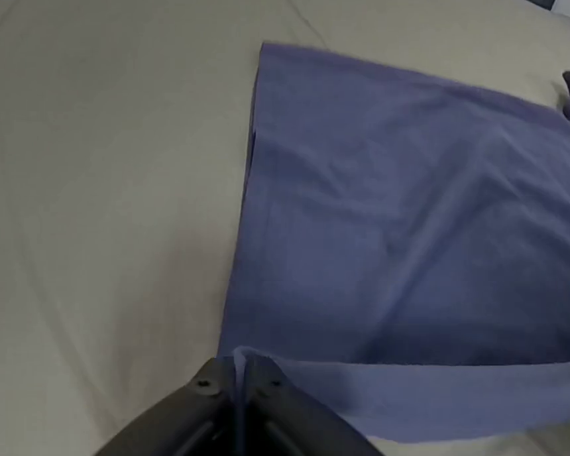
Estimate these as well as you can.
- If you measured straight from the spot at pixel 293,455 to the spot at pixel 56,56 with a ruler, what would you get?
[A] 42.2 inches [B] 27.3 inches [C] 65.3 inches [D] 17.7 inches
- D
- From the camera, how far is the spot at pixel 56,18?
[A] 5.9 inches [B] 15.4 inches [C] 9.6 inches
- B
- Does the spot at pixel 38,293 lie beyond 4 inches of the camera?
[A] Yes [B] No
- A
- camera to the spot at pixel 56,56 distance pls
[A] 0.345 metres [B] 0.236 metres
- A
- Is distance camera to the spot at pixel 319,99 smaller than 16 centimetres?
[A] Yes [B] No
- B
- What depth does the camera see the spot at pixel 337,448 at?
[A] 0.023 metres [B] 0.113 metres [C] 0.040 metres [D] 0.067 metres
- D
